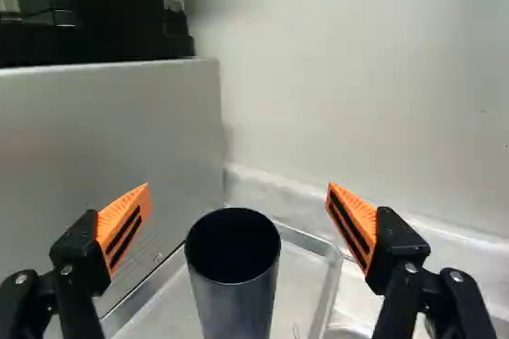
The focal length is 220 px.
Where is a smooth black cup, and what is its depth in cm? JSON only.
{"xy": [233, 245], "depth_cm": 24.9}
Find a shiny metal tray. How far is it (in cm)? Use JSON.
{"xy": [156, 319], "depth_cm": 29.4}
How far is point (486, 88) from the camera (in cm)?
26.4
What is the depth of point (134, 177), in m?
0.267
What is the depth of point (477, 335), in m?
0.075
